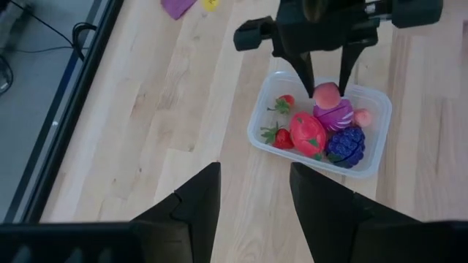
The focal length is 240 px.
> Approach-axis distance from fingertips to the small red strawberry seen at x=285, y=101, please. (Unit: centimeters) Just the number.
27.0
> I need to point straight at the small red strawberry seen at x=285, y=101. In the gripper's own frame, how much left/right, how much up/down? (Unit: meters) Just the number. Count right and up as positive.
0.066, -0.024
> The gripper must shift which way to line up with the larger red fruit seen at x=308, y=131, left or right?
right
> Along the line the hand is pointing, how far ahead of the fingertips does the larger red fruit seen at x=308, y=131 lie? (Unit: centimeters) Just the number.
20.3
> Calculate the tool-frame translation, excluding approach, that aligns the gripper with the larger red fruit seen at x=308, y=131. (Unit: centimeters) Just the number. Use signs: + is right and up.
8.6, -4.9
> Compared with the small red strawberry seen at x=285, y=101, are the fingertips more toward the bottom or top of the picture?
bottom
